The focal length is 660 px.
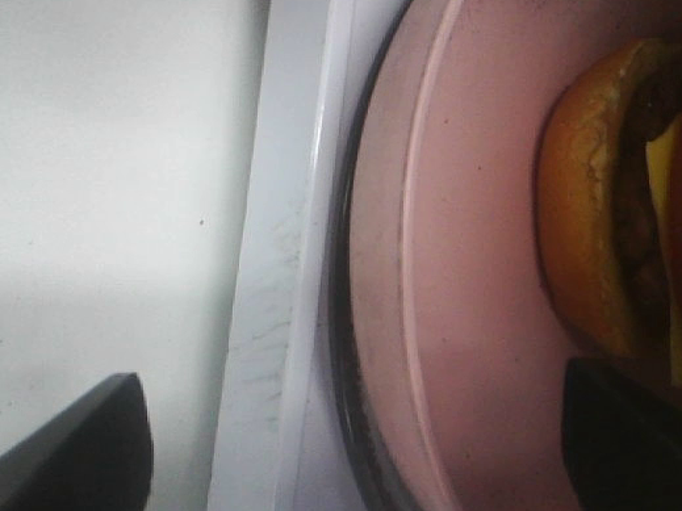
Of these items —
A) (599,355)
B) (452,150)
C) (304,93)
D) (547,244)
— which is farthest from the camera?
(599,355)

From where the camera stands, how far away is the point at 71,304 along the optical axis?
0.575ft

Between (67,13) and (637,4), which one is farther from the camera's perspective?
(637,4)

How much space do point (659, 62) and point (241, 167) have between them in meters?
0.134

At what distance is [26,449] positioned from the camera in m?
0.089

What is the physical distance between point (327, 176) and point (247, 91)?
0.057 metres

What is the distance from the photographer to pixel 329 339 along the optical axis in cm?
16.9

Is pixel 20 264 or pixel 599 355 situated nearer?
pixel 20 264

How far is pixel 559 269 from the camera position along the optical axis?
20.9 cm

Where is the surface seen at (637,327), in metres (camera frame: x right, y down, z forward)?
(0.091, 0.022, 0.204)

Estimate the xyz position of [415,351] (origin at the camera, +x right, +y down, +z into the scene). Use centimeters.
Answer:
(1.5, 1.9, 13.3)

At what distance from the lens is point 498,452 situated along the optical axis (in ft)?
0.663

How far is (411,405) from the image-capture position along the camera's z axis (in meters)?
0.136

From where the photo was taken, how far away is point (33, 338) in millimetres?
170

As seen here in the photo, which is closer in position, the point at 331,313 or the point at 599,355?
the point at 331,313

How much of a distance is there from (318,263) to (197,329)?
0.183ft

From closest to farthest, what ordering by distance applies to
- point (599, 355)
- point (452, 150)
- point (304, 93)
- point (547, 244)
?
point (304, 93) → point (452, 150) → point (547, 244) → point (599, 355)

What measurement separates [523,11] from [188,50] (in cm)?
10.0

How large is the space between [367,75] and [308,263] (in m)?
0.051

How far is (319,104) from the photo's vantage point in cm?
16.1

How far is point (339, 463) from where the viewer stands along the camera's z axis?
0.176 m

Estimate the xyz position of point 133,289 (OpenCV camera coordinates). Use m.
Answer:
(-0.058, 0.010, 0.186)
